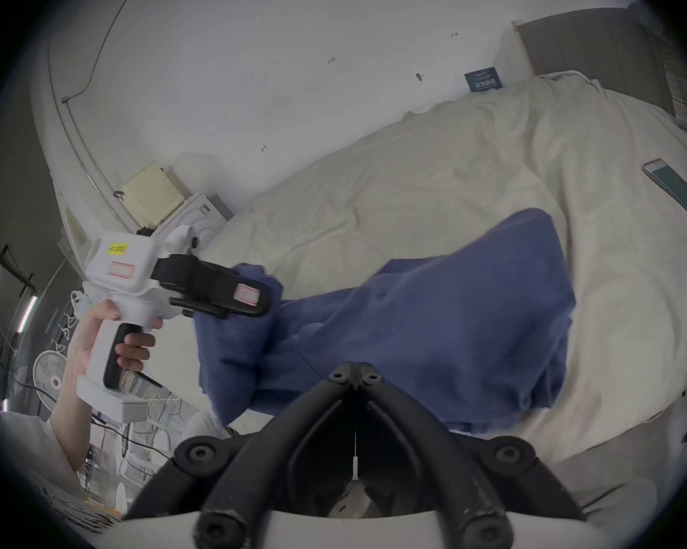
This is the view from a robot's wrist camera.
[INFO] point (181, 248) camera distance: 20.2 cm.
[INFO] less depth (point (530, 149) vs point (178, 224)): Point (530, 149).
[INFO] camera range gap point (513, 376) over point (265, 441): 3.1 cm.
